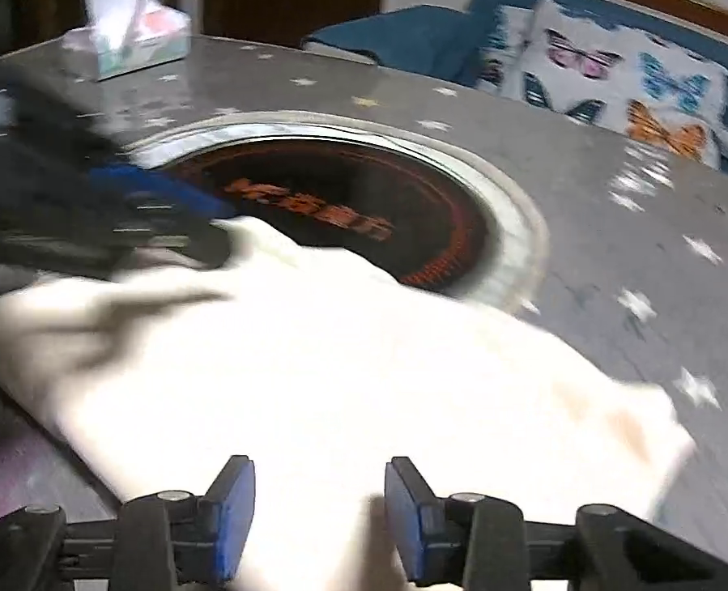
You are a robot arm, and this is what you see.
From this vantage point, how far off is the tissue box at column 133, row 36?
The camera is 55.6cm from the tissue box at column 133, row 36.
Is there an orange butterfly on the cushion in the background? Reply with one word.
Yes
From the spot at column 409, row 278, how far is the tissue box at column 133, row 36?
About 44.2cm apart.
Which is at less depth: the spot at column 479, row 146 or the spot at column 348, row 489?
The nearer one is the spot at column 348, row 489.
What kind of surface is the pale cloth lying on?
A grey tabletop with white stars
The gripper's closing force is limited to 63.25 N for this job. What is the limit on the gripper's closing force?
63.25 N
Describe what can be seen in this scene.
A pale cloth lies on a grey, star-patterned tabletop, with a round black panel bearing red markings behind it. Black and blue gripper parts show at the bottom and left of the view. In the background there is a tissue box and a white cushion with colourful butterflies.
